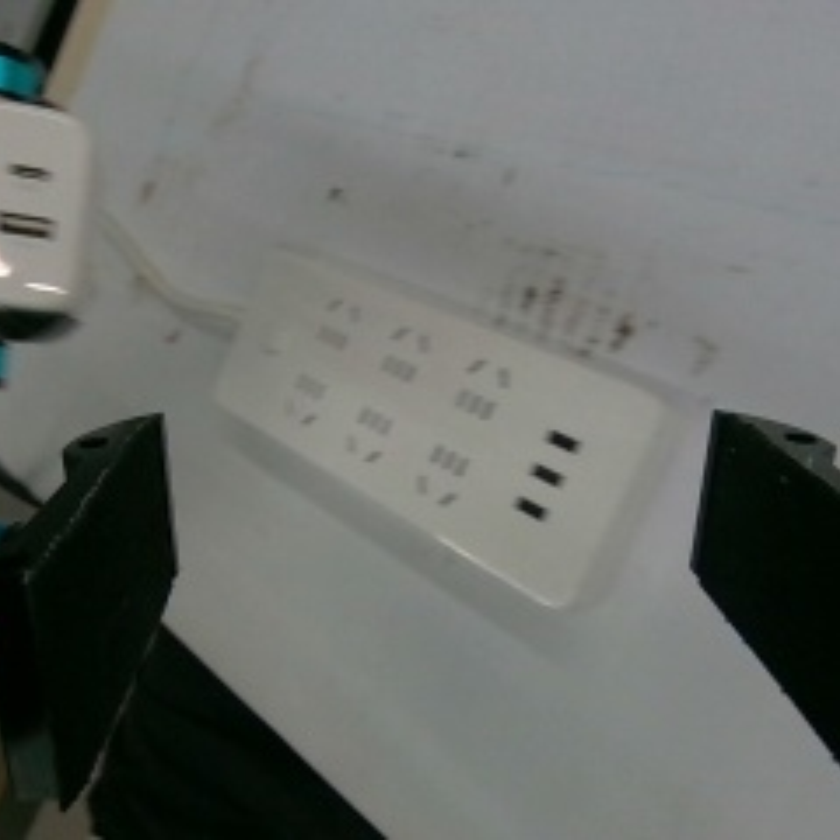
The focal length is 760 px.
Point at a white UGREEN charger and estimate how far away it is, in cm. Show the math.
Pixel: (26, 190)
Edges: (18, 305), (32, 106)
Size in pixels = √((32 - 18)² + (305 - 106)²) = 199 px
Real size ≈ 4.7 cm
Depth = focal length · real size / size in pixels = 760 · 4.7 / 199 = 17.9 cm
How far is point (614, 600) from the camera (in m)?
0.29
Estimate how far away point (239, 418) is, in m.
0.42
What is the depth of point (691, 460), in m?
0.28
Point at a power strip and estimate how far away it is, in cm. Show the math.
Pixel: (498, 442)
Edges: (400, 516), (480, 326)
Size in pixels = √((480 - 400)² + (516 - 326)²) = 206 px
Real size ≈ 8.5 cm
Depth = focal length · real size / size in pixels = 760 · 8.5 / 206 = 31.4 cm
